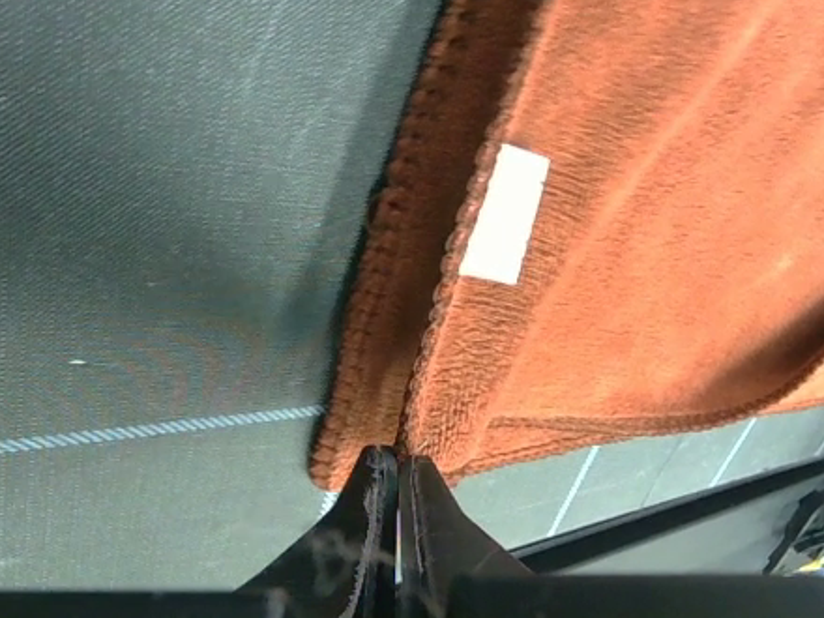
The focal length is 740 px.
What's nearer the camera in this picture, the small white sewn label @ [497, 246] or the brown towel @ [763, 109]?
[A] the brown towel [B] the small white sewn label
[B]
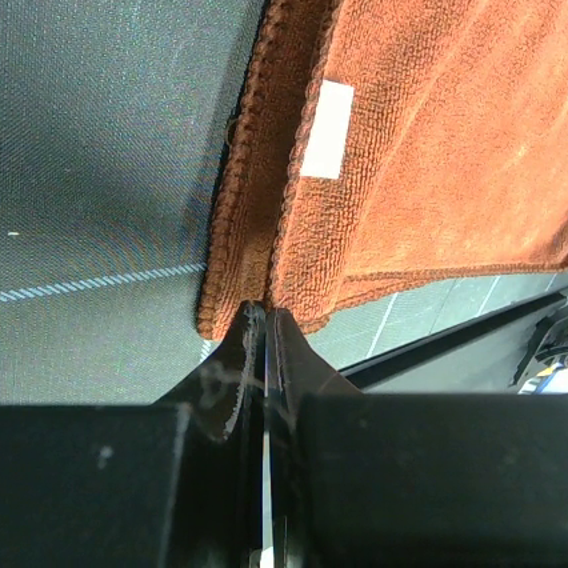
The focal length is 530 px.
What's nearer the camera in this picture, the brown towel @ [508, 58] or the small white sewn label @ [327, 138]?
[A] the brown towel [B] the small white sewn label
[B]
